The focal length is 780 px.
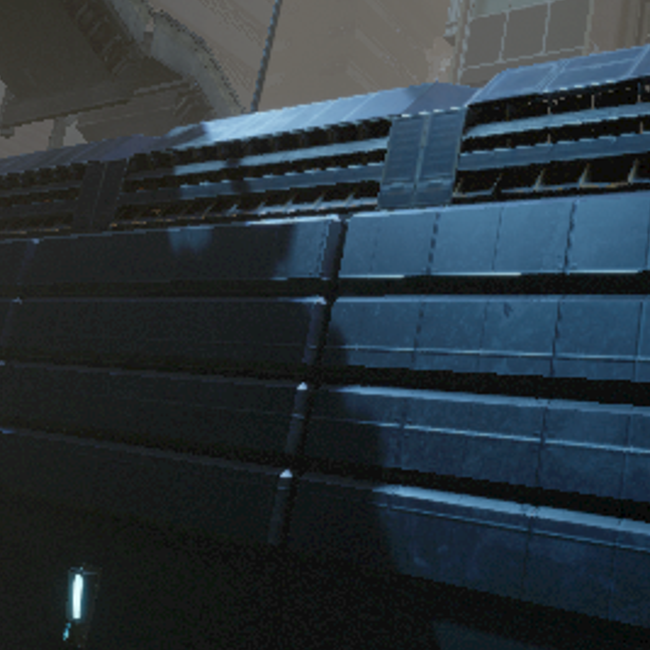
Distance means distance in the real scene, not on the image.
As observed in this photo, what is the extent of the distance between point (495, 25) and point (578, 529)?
28.5m

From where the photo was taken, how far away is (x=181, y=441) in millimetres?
9468

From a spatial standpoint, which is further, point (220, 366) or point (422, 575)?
point (220, 366)

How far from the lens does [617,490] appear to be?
19.1 ft

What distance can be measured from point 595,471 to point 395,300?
277cm

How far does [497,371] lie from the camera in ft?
22.5

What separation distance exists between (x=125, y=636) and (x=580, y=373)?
623 centimetres

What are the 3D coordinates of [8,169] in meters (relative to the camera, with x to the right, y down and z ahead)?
(-5.40, -2.75, 15.46)

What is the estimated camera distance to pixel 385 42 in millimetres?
59232

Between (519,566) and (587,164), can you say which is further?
(587,164)

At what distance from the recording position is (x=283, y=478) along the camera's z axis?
827 cm

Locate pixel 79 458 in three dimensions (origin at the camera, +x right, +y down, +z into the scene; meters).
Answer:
(-2.94, 1.69, 10.59)

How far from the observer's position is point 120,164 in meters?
12.7

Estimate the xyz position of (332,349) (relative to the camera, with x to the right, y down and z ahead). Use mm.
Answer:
(134, 261, 8260)

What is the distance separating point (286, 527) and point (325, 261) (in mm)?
2834

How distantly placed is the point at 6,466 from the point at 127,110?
13048mm

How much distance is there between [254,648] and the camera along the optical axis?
8.17 metres

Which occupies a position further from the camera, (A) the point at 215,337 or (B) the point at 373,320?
(A) the point at 215,337

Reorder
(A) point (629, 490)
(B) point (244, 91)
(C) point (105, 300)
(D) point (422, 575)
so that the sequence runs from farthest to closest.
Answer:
(B) point (244, 91)
(C) point (105, 300)
(D) point (422, 575)
(A) point (629, 490)

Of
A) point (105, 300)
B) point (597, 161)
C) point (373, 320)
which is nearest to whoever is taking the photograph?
point (597, 161)

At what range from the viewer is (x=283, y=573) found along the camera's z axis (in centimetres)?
821

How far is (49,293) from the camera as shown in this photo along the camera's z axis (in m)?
12.5

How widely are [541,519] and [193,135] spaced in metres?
8.36
